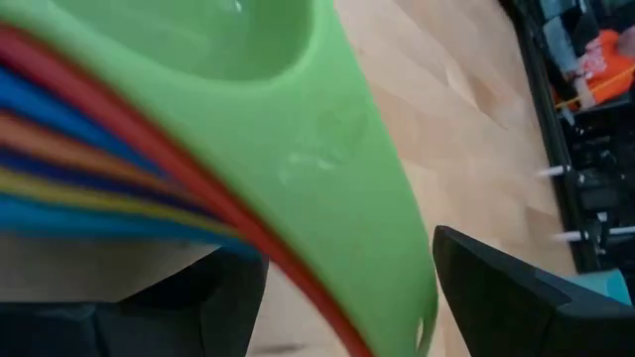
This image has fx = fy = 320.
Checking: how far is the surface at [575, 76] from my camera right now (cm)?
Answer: 191.2cm
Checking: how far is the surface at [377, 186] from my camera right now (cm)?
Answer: 6.6cm
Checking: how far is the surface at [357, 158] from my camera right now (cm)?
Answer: 6.2cm
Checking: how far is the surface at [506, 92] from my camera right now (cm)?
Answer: 45.7cm
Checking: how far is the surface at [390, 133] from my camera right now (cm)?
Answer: 21.0cm
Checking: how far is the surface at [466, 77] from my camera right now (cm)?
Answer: 34.7cm
